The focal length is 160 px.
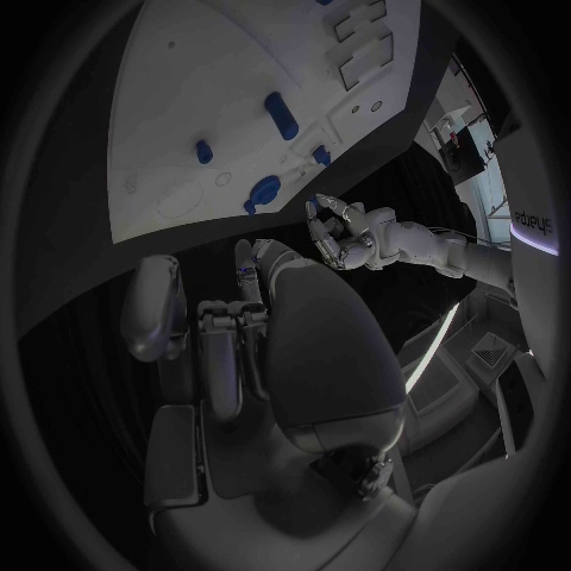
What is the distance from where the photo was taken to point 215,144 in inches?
4.77

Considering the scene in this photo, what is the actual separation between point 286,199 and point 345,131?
20.2cm

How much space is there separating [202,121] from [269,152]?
0.396 feet

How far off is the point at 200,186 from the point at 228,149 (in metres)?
0.064

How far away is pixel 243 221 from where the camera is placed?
0.375 metres

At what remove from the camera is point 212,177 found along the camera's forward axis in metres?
0.175

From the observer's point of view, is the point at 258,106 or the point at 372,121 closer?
the point at 258,106

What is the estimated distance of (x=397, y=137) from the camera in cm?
33.1

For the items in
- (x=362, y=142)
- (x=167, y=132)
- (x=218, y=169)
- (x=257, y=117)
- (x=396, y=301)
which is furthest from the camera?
(x=396, y=301)

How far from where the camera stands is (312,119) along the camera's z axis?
16.9 centimetres

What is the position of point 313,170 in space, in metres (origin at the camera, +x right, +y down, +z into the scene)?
(0.071, -0.204, 0.319)

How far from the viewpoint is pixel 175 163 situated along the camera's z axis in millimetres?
109

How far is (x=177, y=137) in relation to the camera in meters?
0.090

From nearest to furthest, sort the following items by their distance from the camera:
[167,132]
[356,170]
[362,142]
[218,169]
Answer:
[167,132] < [218,169] < [362,142] < [356,170]

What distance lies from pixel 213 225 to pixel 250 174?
12.6cm

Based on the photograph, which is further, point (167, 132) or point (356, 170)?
point (356, 170)

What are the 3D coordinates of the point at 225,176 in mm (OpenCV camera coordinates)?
(-75, -117, 190)

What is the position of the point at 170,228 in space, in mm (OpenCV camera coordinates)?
(-172, -70, 209)

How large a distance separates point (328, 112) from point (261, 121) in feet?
0.374

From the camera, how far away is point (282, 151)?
0.207 meters

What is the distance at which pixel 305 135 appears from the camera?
19.0 centimetres

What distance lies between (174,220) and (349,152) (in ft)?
1.282

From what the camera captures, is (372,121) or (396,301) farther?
(396,301)
